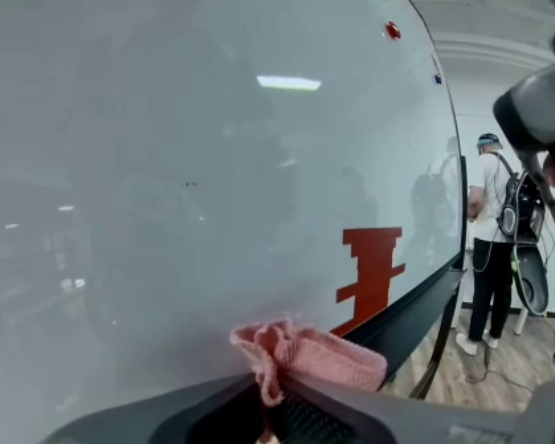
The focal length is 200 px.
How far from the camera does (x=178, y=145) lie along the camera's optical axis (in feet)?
0.26

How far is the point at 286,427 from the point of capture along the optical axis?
67mm

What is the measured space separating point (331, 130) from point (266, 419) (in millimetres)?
184

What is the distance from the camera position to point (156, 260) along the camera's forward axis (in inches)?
2.81

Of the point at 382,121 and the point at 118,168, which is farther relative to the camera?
the point at 382,121

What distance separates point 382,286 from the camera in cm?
17.7

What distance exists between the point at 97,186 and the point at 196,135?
1.80 inches

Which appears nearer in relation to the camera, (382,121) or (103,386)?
(103,386)

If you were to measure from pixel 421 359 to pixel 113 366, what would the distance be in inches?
70.60

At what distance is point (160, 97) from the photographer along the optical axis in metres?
0.07

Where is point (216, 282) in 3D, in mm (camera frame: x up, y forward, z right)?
(-27, 85, -28)

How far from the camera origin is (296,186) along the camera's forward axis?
0.12 m

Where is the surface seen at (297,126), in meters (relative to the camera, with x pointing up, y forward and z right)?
(0.057, 0.119, 0.012)

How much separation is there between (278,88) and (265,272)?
0.346 ft

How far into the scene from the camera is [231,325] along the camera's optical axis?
88 mm

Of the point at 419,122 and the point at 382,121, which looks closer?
the point at 382,121

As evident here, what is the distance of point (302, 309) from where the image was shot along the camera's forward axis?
11.5 centimetres
